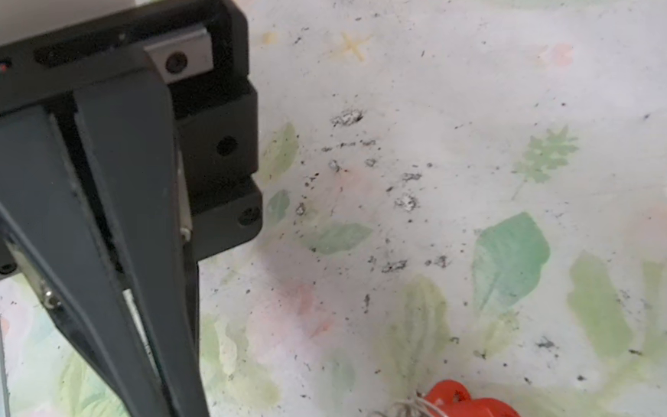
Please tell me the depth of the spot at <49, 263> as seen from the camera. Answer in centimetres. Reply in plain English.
The distance from the camera to the spot at <49, 263> is 9.0 centimeters.

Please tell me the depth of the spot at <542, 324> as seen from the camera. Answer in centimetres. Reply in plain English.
The distance from the camera to the spot at <542, 324> is 23.7 centimeters.

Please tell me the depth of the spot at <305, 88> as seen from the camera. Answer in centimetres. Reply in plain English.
The distance from the camera to the spot at <305, 88> is 34.7 centimeters.

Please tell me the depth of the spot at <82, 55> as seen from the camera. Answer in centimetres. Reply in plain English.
The distance from the camera to the spot at <82, 55> is 11.9 centimeters.

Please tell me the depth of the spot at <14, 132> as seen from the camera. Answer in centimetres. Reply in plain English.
The distance from the camera to the spot at <14, 132> is 9.9 centimeters.

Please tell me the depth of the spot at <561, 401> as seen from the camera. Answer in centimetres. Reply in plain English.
The distance from the camera to the spot at <561, 401> is 21.7 centimeters.

